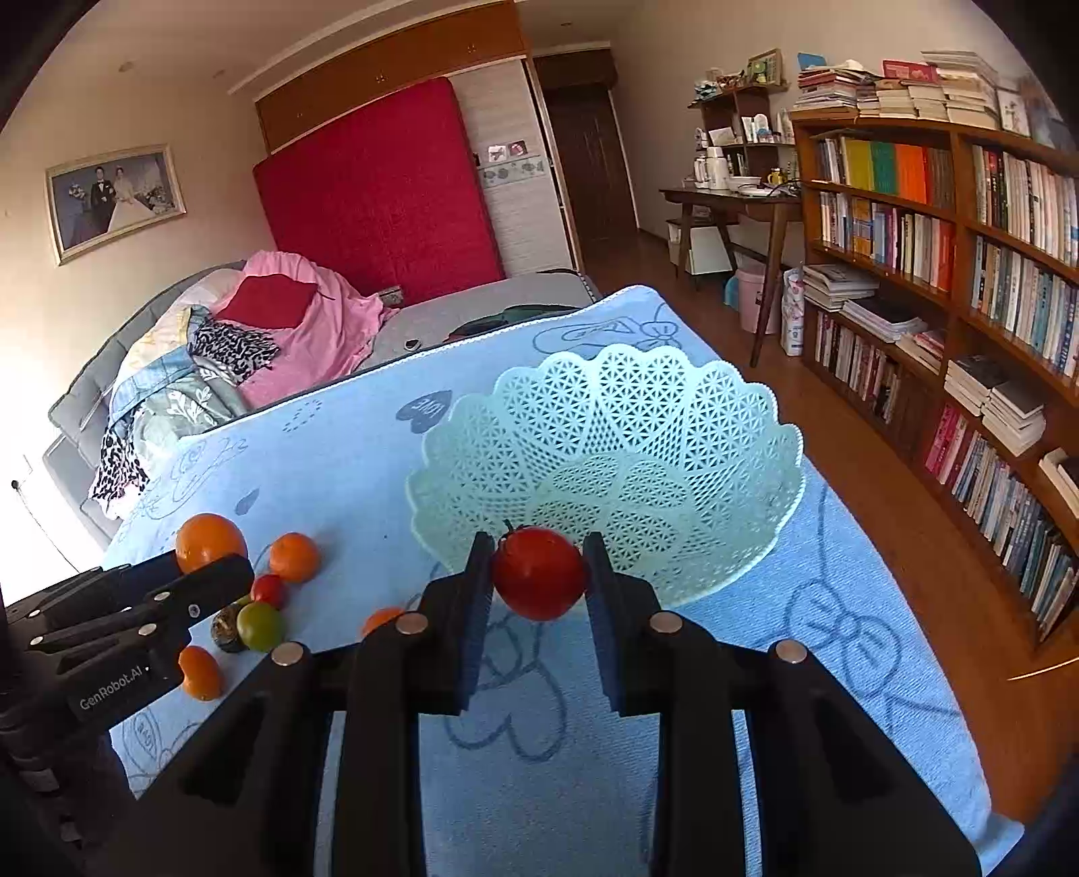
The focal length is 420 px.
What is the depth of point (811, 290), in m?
1.312
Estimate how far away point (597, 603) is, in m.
0.089
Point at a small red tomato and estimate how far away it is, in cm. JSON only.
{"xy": [537, 571], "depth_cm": 10.6}
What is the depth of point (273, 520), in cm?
32.3
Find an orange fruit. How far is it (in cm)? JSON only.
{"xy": [294, 555], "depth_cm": 24.8}
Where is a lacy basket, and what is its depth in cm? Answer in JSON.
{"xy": [665, 455], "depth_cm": 27.3}
